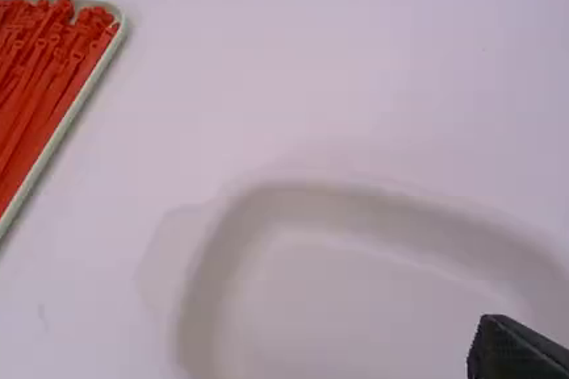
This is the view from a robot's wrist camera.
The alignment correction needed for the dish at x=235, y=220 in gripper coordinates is 0.5cm right and 8.4cm down.
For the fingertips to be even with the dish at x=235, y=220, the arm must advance 17.6cm.
